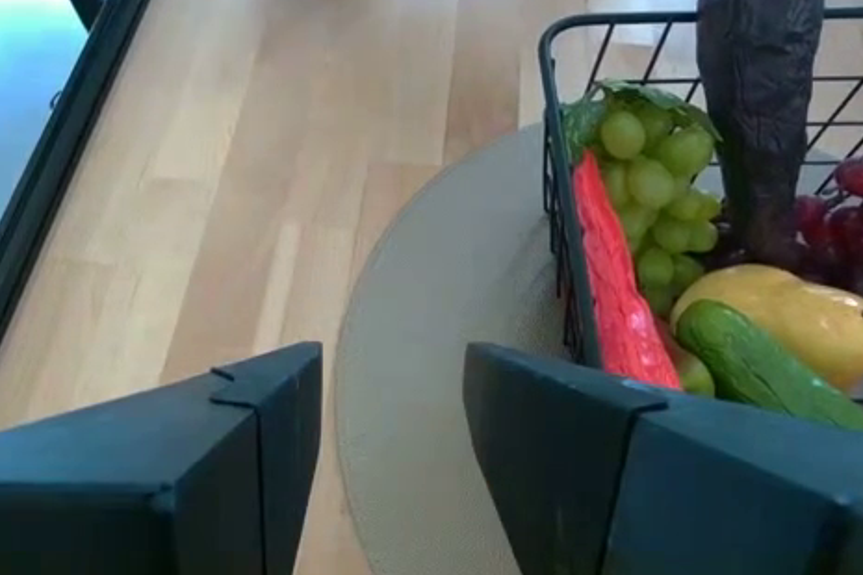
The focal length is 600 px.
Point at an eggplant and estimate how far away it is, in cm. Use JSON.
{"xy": [759, 2], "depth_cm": 23.0}
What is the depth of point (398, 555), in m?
0.278
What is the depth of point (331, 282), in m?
0.356
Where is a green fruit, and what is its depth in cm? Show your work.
Pixel: (620, 130)
Endpoints: (610, 112), (633, 157)
Span in the image = √((633 − 610)² + (157 − 112)²) = 51 px
Real span ≈ 2.2 cm
Distance = focal length × real span / span in the image = 600 × 2.2 / 51 = 25.9 cm
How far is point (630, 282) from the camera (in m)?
0.246
